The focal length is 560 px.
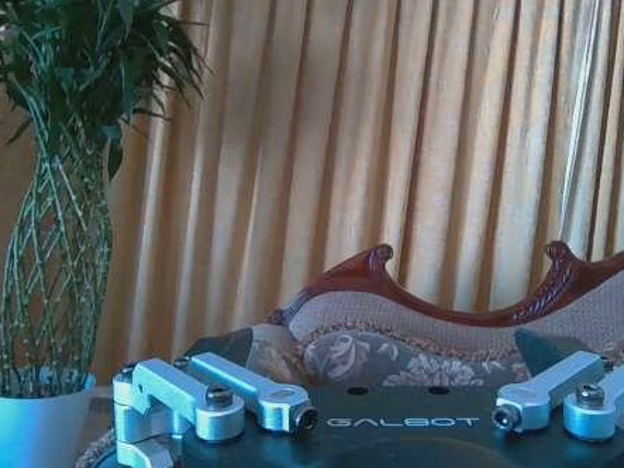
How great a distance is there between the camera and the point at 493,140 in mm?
2226

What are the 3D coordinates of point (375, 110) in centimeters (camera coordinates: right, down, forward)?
(26.9, -52.0, 230.8)

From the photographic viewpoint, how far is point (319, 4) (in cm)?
232.1

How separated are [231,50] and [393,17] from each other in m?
0.705

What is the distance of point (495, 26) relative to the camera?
221.1 centimetres

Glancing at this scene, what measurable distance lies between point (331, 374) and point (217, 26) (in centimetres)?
161.2

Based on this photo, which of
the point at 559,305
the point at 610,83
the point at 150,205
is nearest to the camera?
the point at 559,305

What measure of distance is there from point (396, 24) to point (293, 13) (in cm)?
44.1

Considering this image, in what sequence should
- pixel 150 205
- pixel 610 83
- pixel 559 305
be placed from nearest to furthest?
pixel 559 305 → pixel 610 83 → pixel 150 205

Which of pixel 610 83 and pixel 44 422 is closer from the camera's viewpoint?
pixel 44 422

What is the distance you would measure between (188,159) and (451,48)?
1.217 m

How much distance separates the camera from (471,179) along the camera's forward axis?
88.73 inches

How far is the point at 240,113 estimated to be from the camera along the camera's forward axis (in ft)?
7.872

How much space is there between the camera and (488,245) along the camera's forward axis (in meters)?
2.275

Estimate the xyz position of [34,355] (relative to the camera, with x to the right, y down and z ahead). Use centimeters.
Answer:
(-87.9, 38.6, 185.2)

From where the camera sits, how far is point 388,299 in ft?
5.842

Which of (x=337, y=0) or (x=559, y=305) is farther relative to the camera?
(x=337, y=0)

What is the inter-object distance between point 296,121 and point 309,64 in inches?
9.89

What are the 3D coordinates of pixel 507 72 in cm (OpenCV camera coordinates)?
(81.1, -66.8, 221.2)

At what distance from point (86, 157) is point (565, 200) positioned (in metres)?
1.793

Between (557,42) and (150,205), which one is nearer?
(557,42)

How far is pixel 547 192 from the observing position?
2.200 metres

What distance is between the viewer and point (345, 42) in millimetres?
2315
